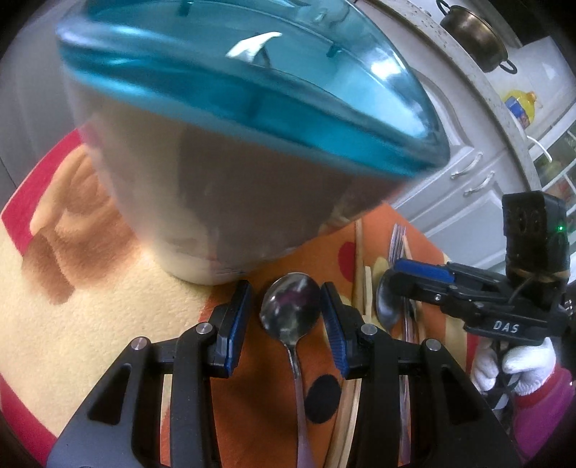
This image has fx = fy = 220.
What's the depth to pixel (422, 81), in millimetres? Roughly 286mm.
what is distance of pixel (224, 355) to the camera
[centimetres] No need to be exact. About 7cm from the camera.
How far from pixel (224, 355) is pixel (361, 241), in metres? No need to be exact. They're about 0.15m apart.
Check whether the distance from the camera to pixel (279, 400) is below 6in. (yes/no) yes
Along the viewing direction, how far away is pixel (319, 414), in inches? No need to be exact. 4in or so.
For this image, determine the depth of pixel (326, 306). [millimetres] That's 105mm.
